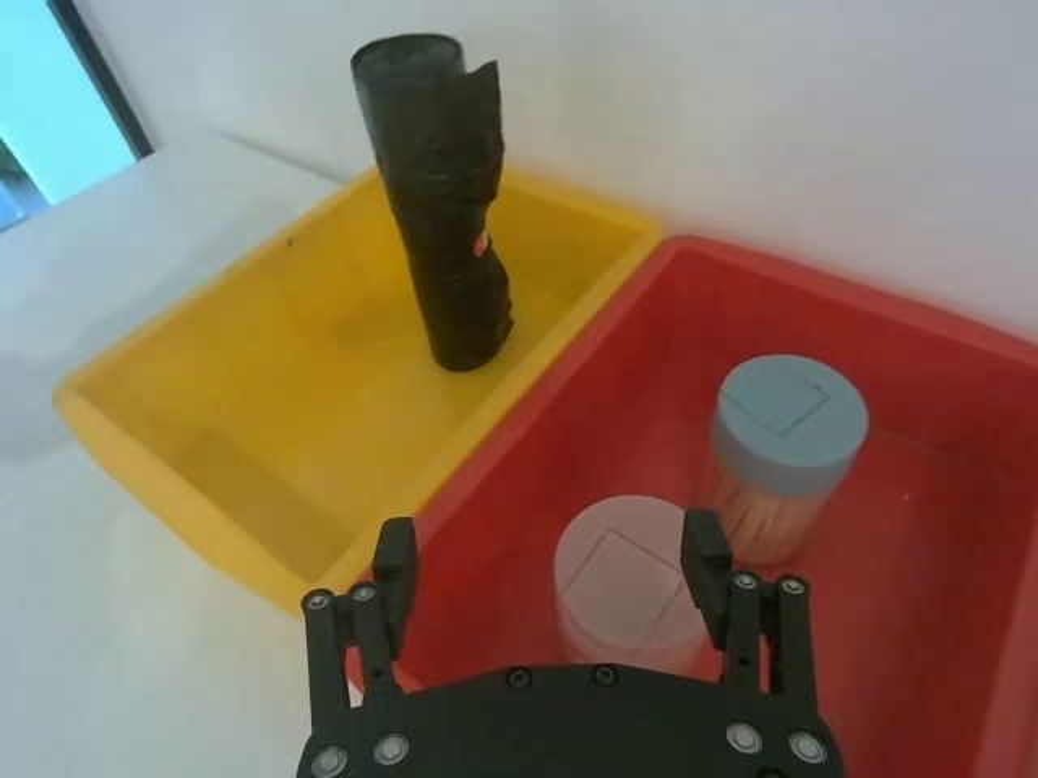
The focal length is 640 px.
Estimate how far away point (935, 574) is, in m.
0.266
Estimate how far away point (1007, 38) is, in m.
0.221
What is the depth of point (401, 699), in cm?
11.0
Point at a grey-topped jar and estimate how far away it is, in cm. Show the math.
Pixel: (790, 420)
Opposite edges: (714, 421), (830, 492)
Size in the image = √((830 − 714)² + (492 − 421)²) = 136 px
Actual size ≈ 4.8 cm
Depth = focal length × actual size / size in the image = 640 × 4.8 / 136 = 22.6 cm
